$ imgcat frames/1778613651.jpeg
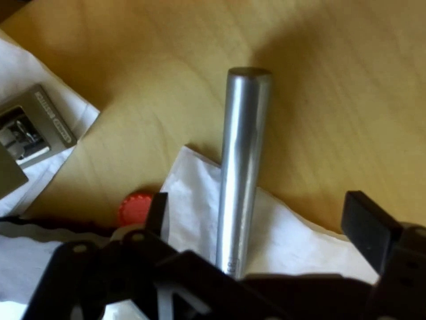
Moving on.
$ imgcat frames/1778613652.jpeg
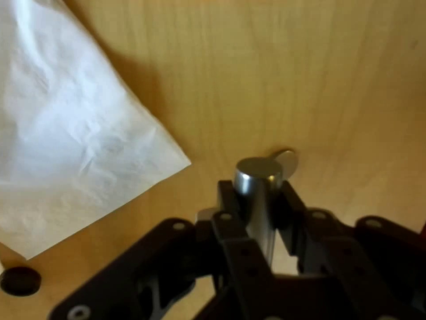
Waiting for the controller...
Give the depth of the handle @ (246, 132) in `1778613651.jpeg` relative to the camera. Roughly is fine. ~6 in.
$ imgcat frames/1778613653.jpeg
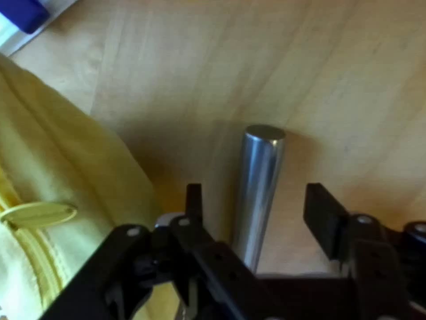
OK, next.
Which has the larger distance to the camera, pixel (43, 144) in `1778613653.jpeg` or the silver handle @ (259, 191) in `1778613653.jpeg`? The silver handle @ (259, 191) in `1778613653.jpeg`.
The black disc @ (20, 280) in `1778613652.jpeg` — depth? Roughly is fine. ~11 in.
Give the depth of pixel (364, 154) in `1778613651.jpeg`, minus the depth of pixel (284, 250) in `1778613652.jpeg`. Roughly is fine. -5 in.
